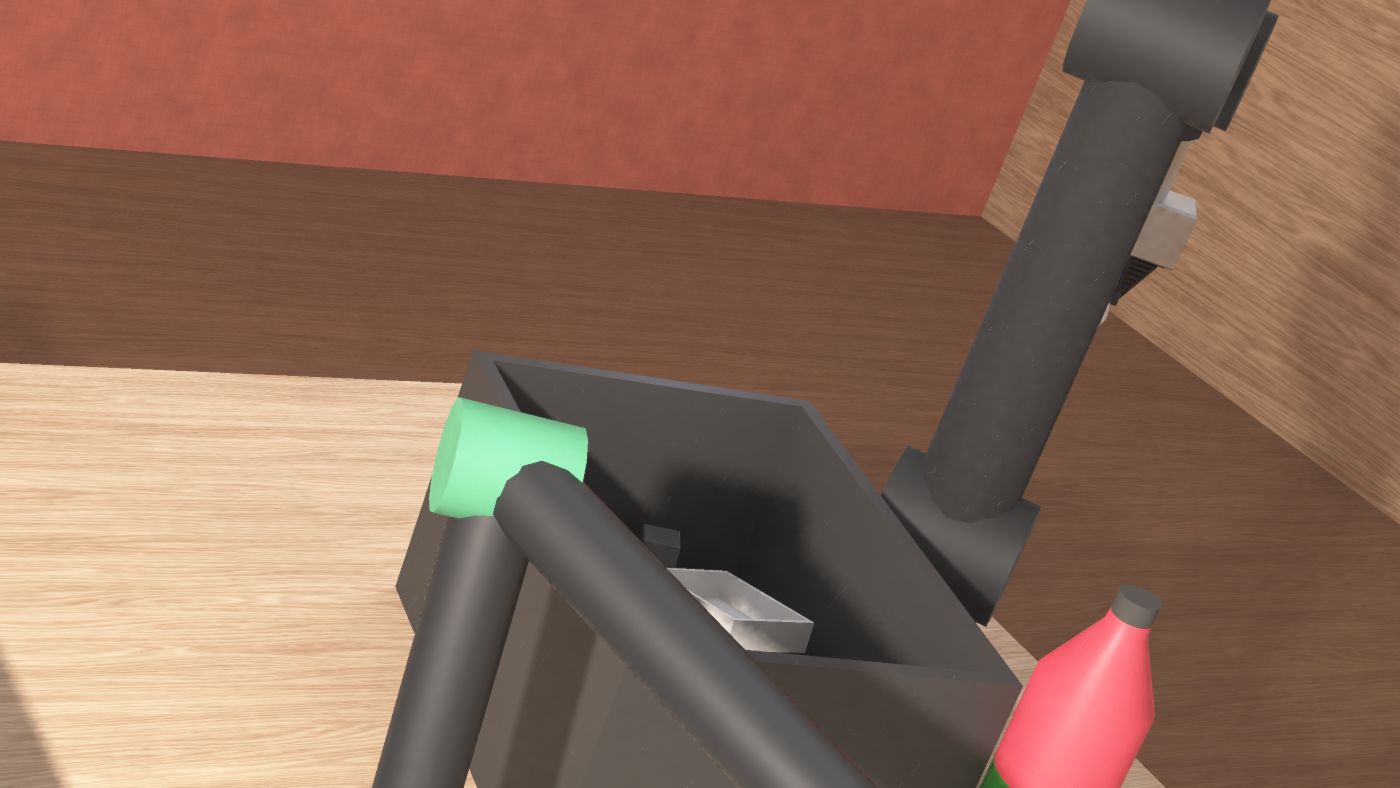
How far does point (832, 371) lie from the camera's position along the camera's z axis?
4291 millimetres

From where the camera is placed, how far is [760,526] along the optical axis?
1.959 m

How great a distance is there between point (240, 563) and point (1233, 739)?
207.6 centimetres

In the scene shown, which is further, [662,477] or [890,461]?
[890,461]

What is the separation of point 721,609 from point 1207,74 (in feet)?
1.833

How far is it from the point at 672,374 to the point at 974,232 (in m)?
1.496

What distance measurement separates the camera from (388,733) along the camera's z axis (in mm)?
1371

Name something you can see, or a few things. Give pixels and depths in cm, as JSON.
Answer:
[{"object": "tray", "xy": [747, 604], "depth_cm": 185.8}]

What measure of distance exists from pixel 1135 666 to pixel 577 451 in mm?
466

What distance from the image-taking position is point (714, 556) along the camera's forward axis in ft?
6.464

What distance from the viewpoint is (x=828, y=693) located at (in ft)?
5.112

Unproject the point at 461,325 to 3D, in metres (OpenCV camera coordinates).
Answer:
(-0.400, -0.115, 3.921)

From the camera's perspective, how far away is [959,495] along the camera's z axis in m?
1.829

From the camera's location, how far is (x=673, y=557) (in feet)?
6.186

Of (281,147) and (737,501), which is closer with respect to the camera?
(737,501)

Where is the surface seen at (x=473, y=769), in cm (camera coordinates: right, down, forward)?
(-16.4, 27.2, 169.2)

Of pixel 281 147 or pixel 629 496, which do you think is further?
pixel 281 147

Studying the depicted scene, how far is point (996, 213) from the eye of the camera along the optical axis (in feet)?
17.769
